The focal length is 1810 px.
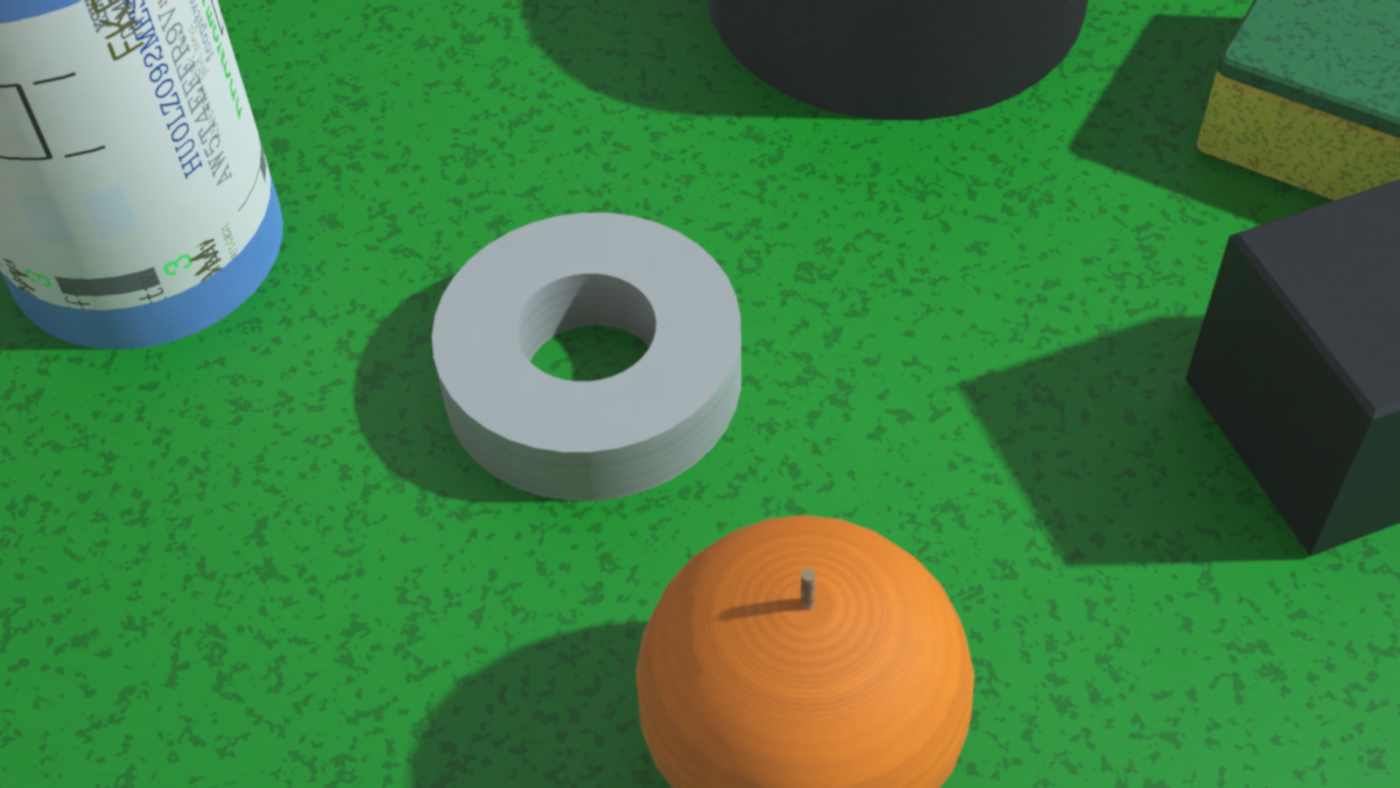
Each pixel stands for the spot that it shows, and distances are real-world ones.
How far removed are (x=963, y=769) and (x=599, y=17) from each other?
0.796ft

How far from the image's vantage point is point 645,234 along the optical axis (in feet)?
1.409

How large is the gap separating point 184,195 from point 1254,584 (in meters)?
0.252

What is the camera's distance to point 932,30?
0.452 metres

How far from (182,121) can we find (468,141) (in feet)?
0.315

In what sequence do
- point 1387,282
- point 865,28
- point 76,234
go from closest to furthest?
point 1387,282, point 76,234, point 865,28

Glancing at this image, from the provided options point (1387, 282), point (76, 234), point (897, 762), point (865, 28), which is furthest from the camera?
point (865, 28)

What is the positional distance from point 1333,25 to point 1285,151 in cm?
3.3

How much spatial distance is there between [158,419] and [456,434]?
0.071m

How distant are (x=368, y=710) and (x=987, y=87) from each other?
0.744 ft

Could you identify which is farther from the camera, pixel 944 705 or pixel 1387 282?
pixel 1387 282

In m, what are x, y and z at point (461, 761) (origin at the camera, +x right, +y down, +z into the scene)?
(-0.049, 0.075, 0.369)

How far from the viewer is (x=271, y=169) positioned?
0.472 metres

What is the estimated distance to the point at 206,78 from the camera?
39.9 cm

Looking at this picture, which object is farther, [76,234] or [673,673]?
[76,234]

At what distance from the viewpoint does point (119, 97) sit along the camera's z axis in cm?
38.0

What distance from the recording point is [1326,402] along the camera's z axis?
36.6cm

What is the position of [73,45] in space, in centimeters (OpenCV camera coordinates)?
(-12.6, -7.0, 36.5)

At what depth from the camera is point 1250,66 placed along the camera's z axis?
43.8 cm

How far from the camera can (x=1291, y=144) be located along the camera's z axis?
448 mm

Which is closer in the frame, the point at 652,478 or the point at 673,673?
the point at 673,673

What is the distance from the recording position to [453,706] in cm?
37.7

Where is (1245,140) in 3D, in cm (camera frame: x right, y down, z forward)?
(13.7, -6.4, 45.4)
